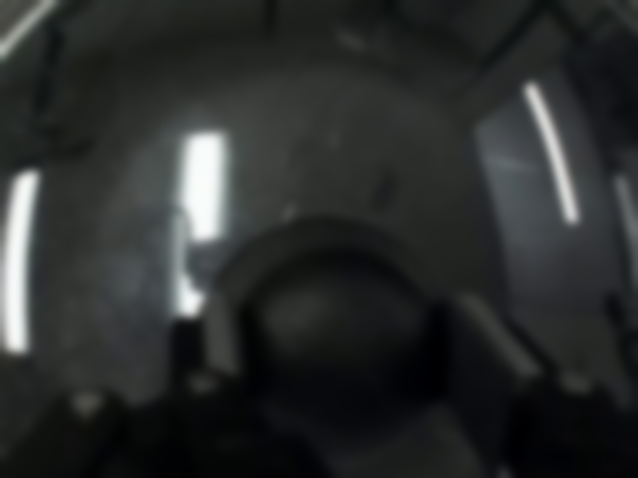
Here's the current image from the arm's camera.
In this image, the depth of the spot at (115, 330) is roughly 7.9 inches.
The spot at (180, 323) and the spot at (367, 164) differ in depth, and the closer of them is the spot at (180, 323).
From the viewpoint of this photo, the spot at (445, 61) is 8.5 inches away.
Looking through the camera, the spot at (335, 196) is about 8.1 inches away.
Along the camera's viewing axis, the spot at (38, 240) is 8.0 inches out.
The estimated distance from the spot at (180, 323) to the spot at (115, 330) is 2.1 inches.
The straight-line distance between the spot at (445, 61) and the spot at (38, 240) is 4.8 inches.
